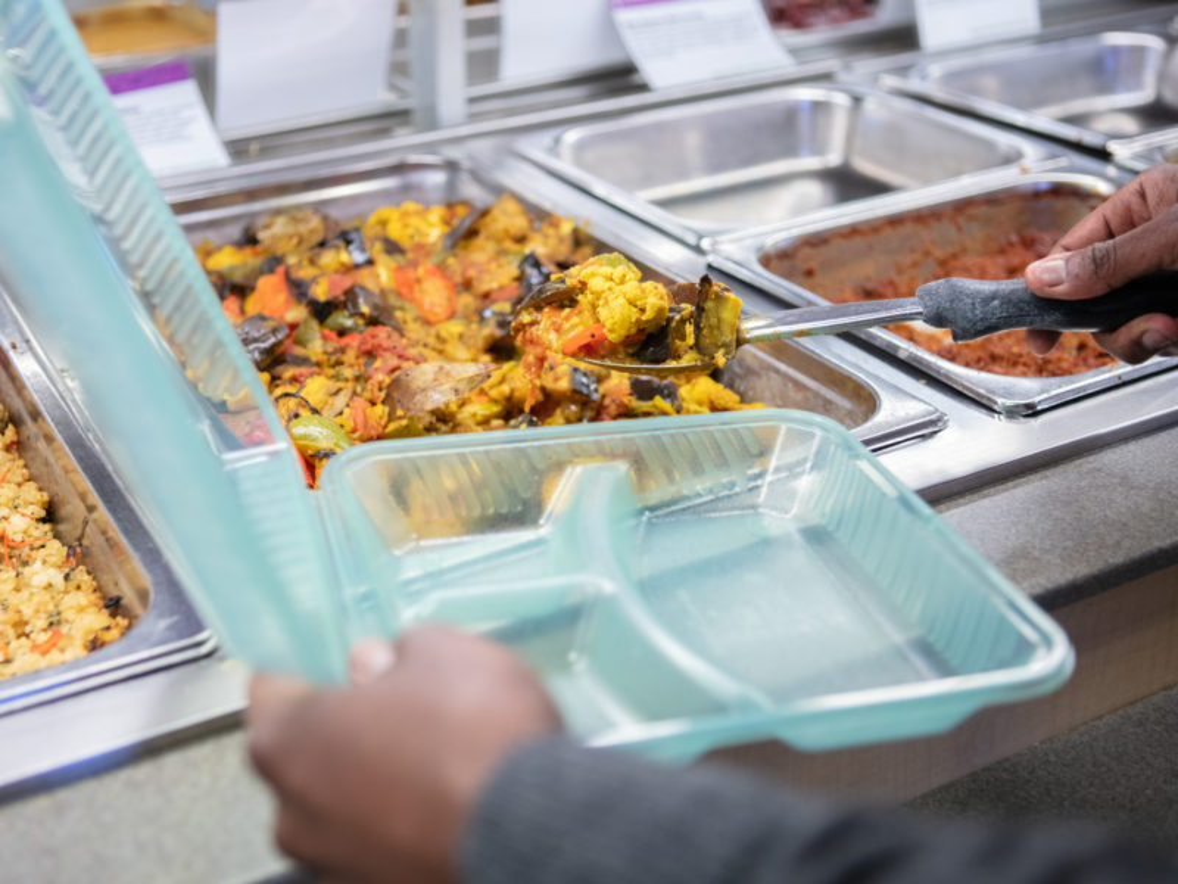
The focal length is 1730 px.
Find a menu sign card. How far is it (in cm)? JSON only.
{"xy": [167, 118], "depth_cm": 104.1}
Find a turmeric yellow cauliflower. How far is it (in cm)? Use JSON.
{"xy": [620, 296], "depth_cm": 81.4}
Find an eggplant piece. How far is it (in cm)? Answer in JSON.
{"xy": [435, 385], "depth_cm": 85.0}
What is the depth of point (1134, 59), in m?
1.315
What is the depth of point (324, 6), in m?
1.047
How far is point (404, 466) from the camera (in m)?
0.691
